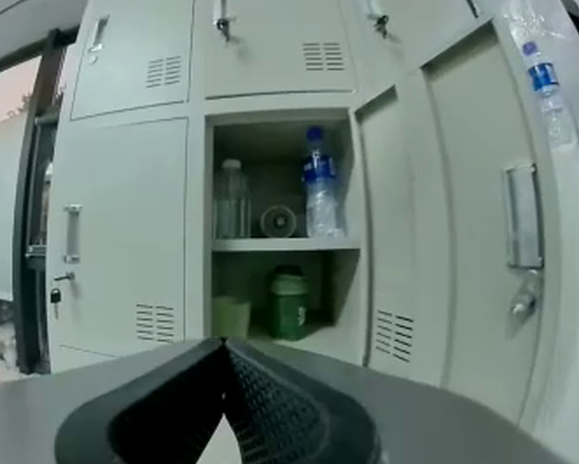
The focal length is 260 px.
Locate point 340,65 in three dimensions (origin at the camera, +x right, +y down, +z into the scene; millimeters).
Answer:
(99, -282, 415)

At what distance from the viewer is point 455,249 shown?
11.20 inches

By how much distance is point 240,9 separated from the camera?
0.405 meters

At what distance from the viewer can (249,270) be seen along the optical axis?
0.767 meters

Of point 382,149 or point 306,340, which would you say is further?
point 306,340

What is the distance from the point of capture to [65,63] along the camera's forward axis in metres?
1.116

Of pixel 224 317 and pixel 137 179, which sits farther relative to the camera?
pixel 224 317

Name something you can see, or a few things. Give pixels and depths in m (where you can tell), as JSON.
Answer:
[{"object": "water bottle", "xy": [319, 182]}, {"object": "pale green cup", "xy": [231, 317], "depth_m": 0.454}, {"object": "dark green cup", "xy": [287, 300], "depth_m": 0.541}, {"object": "open locker", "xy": [279, 240], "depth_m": 0.453}, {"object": "clear glass", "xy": [231, 196]}]

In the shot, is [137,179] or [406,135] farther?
[137,179]

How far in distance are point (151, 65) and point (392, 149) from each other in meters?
0.442

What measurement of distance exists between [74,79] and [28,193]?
1132mm

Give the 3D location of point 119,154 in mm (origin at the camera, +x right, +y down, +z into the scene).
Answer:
(-289, -133, 382)

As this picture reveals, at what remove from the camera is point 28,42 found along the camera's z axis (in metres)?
0.987

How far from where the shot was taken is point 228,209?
534 mm

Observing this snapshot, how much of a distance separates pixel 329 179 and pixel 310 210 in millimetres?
73

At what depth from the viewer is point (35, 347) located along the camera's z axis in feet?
3.273

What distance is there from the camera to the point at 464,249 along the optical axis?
10.85 inches

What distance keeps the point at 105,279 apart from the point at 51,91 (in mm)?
1609
